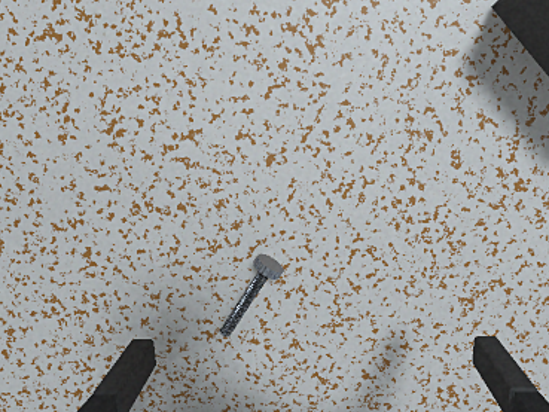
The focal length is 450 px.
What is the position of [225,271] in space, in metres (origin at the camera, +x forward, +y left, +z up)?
(0.218, 0.023, -0.032)

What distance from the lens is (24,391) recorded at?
0.801ft

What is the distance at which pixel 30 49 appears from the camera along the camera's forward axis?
7.90 inches

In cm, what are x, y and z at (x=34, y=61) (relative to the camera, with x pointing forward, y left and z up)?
(20.2, 10.0, 6.0)

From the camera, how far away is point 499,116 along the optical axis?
0.190 meters

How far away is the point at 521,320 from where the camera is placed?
0.212 metres

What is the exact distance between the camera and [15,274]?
227mm

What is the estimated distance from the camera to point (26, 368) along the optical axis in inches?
9.47

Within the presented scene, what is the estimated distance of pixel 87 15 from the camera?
19.5cm

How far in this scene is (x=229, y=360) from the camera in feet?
0.755

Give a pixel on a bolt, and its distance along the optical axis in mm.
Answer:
(265, 271), 201 mm
